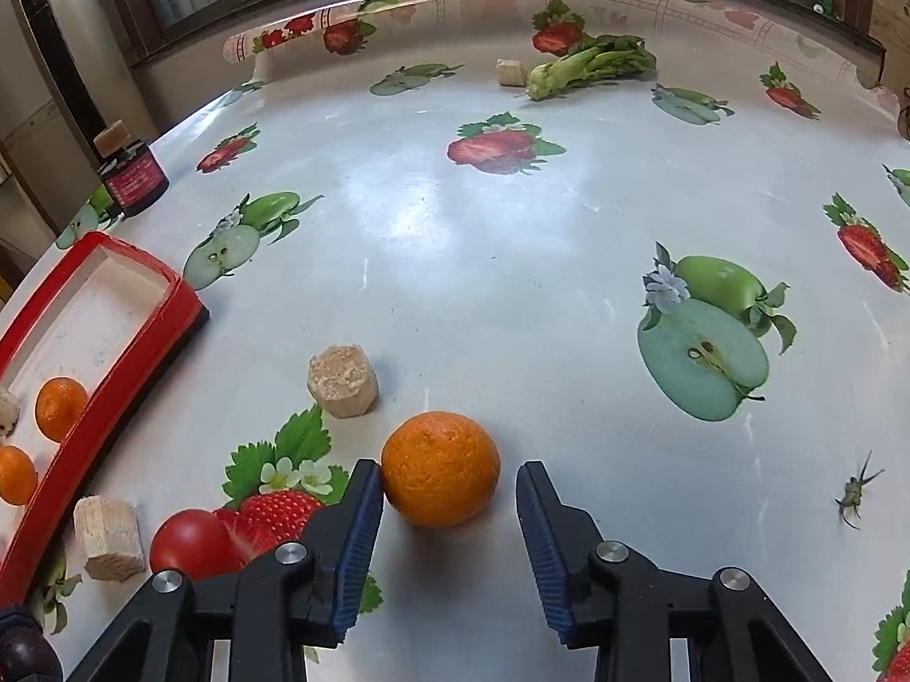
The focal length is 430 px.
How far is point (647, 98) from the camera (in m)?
0.281
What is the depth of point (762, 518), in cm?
11.0
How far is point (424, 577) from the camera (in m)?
0.121
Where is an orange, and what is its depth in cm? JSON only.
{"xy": [440, 469], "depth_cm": 11.1}
